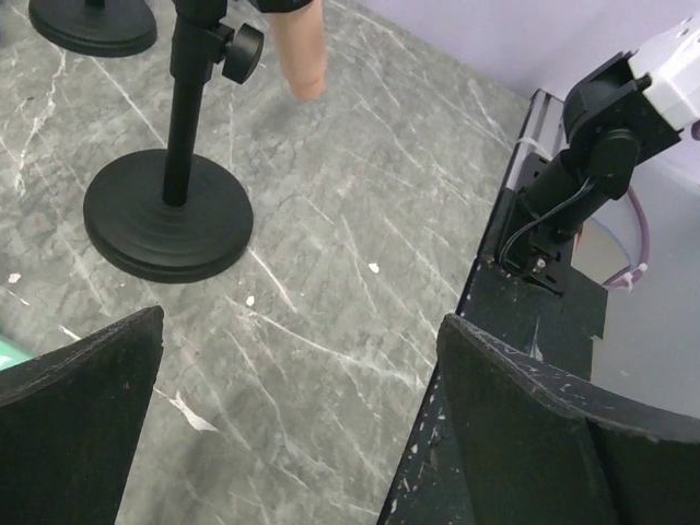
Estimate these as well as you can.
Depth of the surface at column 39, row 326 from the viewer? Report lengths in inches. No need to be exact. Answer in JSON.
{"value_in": 10}
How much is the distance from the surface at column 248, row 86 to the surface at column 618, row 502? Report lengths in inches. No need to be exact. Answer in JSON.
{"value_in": 18}
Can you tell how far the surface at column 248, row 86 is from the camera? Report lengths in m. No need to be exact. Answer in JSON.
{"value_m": 0.46}
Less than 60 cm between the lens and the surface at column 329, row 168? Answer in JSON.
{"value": true}
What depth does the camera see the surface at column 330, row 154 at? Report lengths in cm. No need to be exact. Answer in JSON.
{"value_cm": 44}
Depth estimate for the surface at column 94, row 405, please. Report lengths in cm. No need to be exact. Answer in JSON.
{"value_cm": 10}
